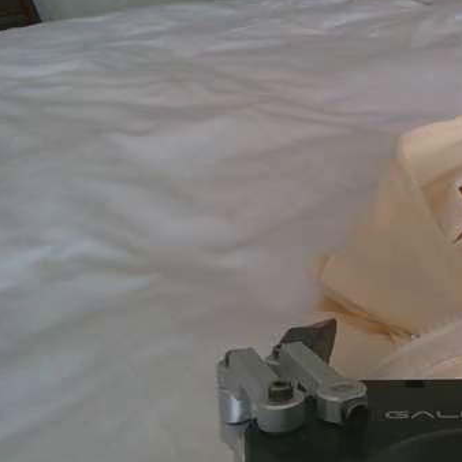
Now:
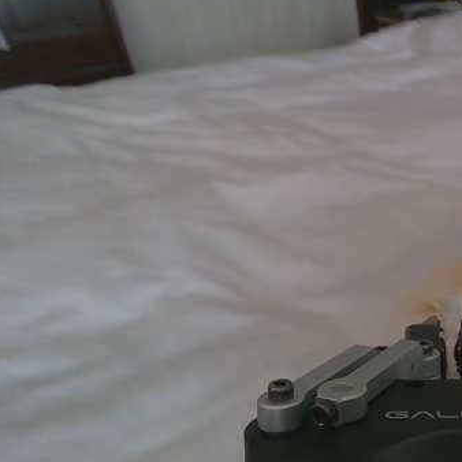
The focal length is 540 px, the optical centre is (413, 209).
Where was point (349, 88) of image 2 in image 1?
[274, 32]
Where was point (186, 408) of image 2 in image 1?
[59, 385]
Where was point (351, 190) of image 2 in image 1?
[268, 137]
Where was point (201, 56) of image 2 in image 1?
[121, 8]
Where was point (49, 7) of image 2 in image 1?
out of view
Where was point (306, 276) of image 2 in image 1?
[213, 231]
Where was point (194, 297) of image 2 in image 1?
[81, 259]
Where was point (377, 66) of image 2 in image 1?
[306, 10]
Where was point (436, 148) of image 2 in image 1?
[364, 90]
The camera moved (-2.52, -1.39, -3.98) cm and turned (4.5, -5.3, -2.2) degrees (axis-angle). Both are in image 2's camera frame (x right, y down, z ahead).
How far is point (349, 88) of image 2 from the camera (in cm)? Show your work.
Match in image 1: (274, 32)
Lens distortion: small
Without the rotation = (274, 32) rotated by (-4.5, 5.3, 2.2) degrees = (334, 77)
Shift in x = 334 - 349 = -15 px
Pixels from centre = 334 - 413 = -79 px
Depth = (focal length * move right - pixels from centre * move ahead) / shift = (540 * (-2.52) - (-79) * (-3.98)) / (-15) = (-1360.8 - 314.42) / (-15) = -1675.22 / (-15) = 111.7 cm
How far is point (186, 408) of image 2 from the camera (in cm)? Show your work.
Match in image 1: (59, 385)
Lens distortion: too large to triangulate
Depth ≈ 33.6 cm
